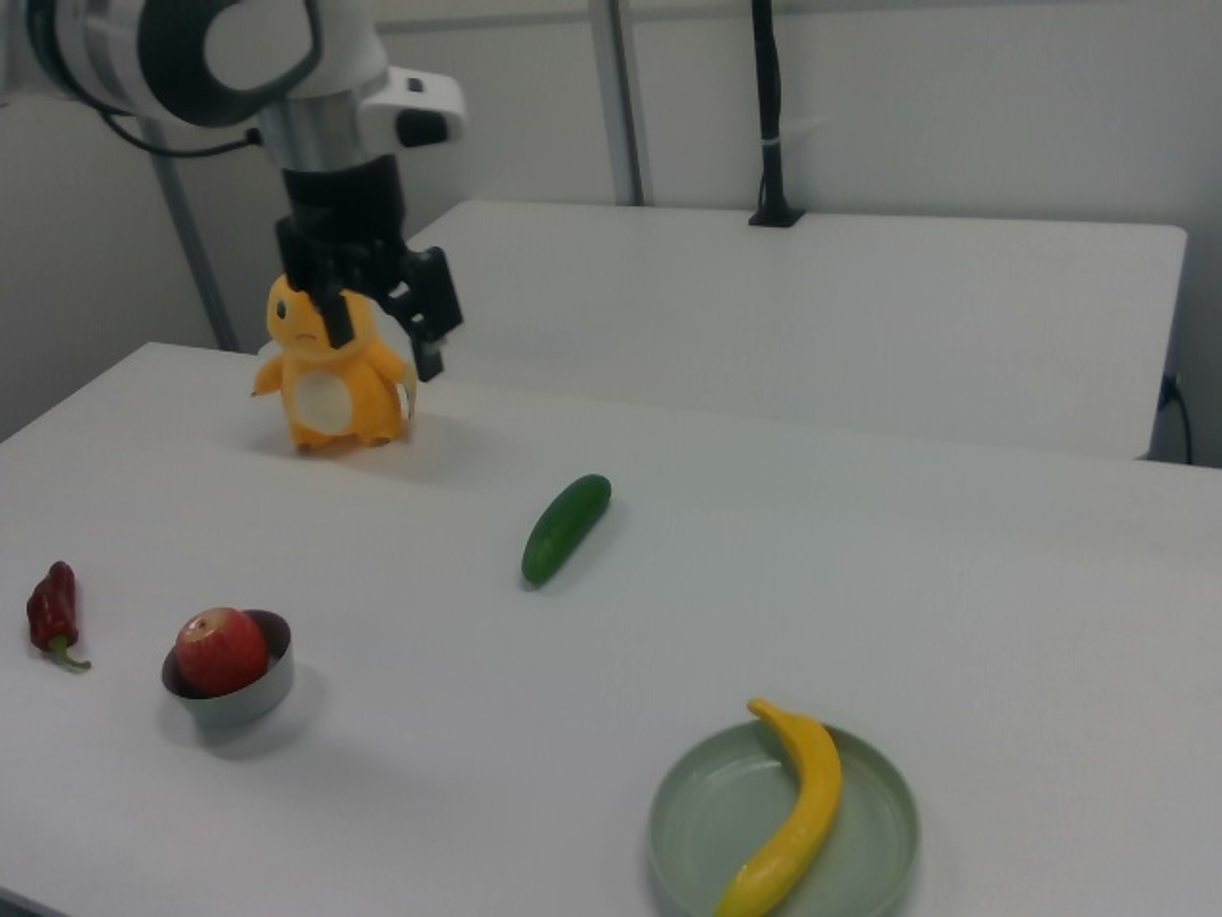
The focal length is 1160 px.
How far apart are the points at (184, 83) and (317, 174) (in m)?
0.155
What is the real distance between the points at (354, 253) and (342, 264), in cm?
1.9
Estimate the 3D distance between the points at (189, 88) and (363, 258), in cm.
19.9
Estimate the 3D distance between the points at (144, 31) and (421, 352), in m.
0.291
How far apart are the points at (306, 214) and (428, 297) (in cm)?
9.5
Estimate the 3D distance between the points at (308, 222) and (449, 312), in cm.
11.1
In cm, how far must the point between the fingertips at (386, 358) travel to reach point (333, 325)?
4.8
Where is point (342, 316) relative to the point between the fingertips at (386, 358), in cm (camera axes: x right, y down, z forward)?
-3.5, -3.3, 0.9
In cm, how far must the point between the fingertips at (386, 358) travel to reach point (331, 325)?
4.9
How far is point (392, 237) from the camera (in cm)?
78.4
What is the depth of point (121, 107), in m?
0.656
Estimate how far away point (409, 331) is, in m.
0.813
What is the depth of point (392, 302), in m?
0.802
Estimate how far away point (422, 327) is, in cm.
81.0
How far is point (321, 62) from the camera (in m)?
0.692
